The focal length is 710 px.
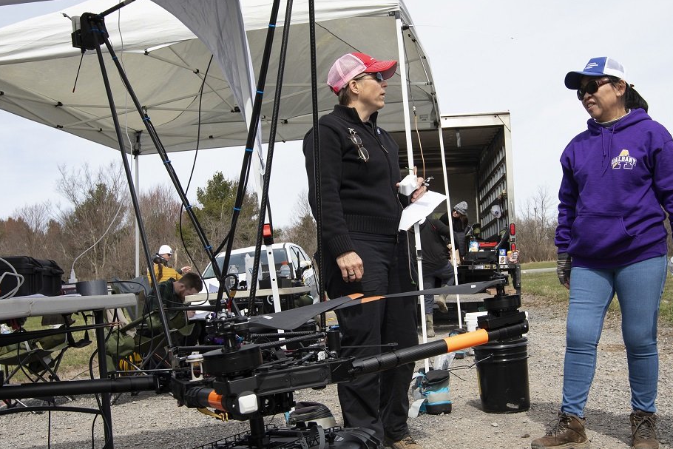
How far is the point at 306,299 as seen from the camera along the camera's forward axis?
8.66 meters

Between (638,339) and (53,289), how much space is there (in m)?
2.61

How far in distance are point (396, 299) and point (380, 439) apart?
0.63 meters

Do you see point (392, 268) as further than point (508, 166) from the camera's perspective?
No

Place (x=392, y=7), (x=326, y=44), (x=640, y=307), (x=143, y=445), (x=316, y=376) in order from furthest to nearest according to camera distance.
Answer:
(x=326, y=44) > (x=392, y=7) > (x=143, y=445) > (x=640, y=307) > (x=316, y=376)

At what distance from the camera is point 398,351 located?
2027 millimetres

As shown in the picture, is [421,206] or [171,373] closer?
[171,373]

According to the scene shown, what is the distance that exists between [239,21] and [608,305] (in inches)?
104

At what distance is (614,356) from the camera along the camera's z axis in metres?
6.67

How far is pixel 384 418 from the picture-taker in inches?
137

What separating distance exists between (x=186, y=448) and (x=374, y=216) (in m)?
1.98

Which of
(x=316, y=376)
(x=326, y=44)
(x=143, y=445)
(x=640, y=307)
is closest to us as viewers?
(x=316, y=376)

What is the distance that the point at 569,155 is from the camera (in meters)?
3.60

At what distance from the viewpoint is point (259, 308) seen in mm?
4282

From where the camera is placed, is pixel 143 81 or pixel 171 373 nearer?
pixel 171 373

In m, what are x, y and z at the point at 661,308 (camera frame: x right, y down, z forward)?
(4.99, 1.28, 10.64)

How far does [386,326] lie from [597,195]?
1180 mm

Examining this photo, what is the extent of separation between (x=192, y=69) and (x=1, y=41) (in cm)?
170

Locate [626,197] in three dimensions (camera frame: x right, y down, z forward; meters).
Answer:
(1.35, -0.12, 3.26)

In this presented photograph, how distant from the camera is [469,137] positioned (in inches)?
449

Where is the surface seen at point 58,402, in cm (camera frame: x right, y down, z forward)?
(-258, 166, 675)

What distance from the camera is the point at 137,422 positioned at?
18.3 feet

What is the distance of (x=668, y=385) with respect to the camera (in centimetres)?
504
